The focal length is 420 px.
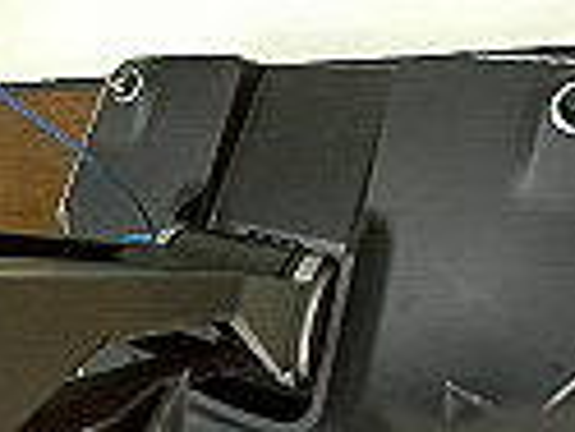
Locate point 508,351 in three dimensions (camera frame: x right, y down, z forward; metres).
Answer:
(0.188, 0.116, 0.368)

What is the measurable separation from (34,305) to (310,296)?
0.238m

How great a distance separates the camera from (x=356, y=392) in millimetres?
381

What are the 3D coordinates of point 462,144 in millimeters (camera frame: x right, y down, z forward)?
(170, -70, 417)

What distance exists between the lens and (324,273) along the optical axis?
35.8 cm

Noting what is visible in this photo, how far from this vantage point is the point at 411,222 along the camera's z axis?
1.346 ft

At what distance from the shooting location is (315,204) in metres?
0.477

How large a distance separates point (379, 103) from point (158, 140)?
285mm

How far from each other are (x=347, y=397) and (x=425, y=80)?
12.82 inches

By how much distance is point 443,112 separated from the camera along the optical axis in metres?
0.429

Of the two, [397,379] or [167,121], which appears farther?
[167,121]

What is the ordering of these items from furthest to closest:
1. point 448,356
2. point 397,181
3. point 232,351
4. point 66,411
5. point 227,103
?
point 227,103 → point 397,181 → point 448,356 → point 232,351 → point 66,411

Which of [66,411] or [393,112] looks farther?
[393,112]

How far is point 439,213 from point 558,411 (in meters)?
0.185

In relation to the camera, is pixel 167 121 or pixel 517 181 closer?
pixel 517 181

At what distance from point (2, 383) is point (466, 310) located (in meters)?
0.362

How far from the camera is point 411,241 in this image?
15.99 inches

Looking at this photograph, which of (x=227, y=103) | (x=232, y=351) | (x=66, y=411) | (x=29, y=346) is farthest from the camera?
(x=227, y=103)

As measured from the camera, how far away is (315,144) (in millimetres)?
505

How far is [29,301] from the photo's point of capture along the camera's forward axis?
125 mm

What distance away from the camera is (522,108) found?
0.408 m

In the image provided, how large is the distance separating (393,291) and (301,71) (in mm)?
318

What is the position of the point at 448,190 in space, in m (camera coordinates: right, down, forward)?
(0.154, -0.024, 0.411)
